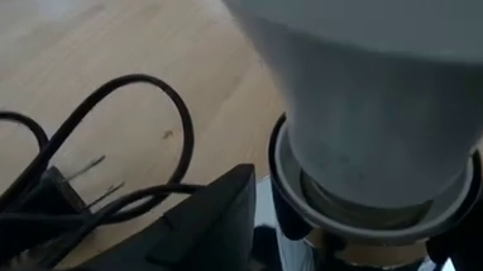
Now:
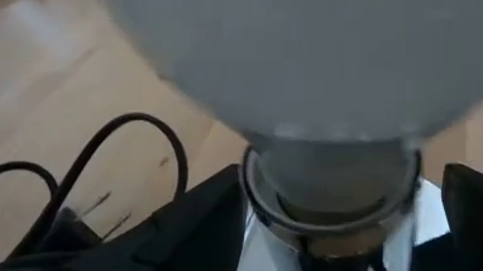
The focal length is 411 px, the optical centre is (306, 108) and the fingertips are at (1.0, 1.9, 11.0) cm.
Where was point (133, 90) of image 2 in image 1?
[142, 51]
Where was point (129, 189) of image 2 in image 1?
[126, 157]
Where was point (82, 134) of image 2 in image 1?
[81, 90]
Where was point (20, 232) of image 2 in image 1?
[2, 186]
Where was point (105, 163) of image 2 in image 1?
[102, 124]
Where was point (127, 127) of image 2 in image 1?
[132, 87]
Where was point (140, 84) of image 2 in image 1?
[151, 45]
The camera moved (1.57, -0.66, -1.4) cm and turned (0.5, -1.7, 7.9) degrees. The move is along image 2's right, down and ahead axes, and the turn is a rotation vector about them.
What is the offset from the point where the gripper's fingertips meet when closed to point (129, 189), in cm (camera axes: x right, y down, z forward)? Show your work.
Same point in image 1: (126, 157)
Lens distortion: small
With the camera's turn undone = (126, 157) rotated by (-0.5, 1.7, -7.9) degrees = (149, 183)
Parallax in x = 149 − 129 = 20 px
Pixels from centre = 149 − 306 = -157 px
Depth = (focal length × move right − pixels from centre × move ahead) ÷ parallax = (411 × 1.57 − (-157) × (-1.4)) ÷ 20 = (645.27 − 219.8) ÷ 20 = 425.47 ÷ 20 = 21.3 cm
Right of the camera = (x − centre x) × depth ÷ focal length = (129 − 306) × 21.3 ÷ 411 = -9.2 cm
Down from the camera = (y − centre y) × depth ÷ focal length = (189 − 108) × 21.3 ÷ 411 = 4.2 cm
From the fingertips = (right, down, depth) − fingertips = (-9.2, 4.2, 21.3) − (1.0, 1.9, 11.0) = (-10.2, 2.3, 10.3) cm
Between the fingers? no
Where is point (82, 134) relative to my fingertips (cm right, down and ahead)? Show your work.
Same point in image 1: (81, 90)
Lens distortion: small
With the camera's turn undone = (81, 90) rotated by (-0.5, 1.7, -7.9) degrees = (96, 124)
Parallax in x = 96 − 82 = 14 px
Pixels from centre = 96 − 306 = -210 px
Depth = (focal length × move right − pixels from centre × move ahead) ÷ parallax = (411 × 1.57 − (-210) × (-1.4)) ÷ 14 = (645.27 − 294) ÷ 14 = 351.27 ÷ 14 = 25.1 cm
Right of the camera = (x − centre x) × depth ÷ focal length = (82 − 306) × 25.1 ÷ 411 = -13.7 cm
Down from the camera = (y − centre y) × depth ÷ focal length = (134 − 108) × 25.1 ÷ 411 = 1.6 cm
From the fingertips = (right, down, depth) − fingertips = (-13.7, 1.6, 25.1) − (1.0, 1.9, 11.0) = (-14.7, -0.3, 14.1) cm
Between the fingers? no
